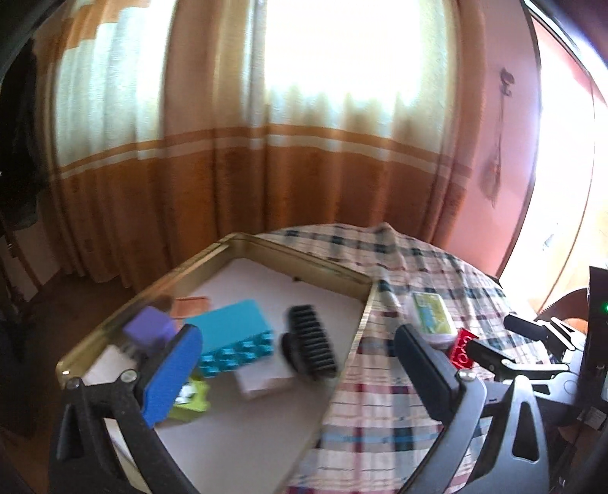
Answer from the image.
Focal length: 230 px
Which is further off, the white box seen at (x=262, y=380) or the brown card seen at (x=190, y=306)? brown card
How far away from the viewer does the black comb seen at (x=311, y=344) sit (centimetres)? 17.7
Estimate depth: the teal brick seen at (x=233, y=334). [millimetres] 158
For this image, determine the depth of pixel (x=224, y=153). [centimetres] 63.0
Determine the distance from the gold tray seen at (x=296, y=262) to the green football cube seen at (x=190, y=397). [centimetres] 20.3
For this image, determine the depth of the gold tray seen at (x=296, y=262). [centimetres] 29.5
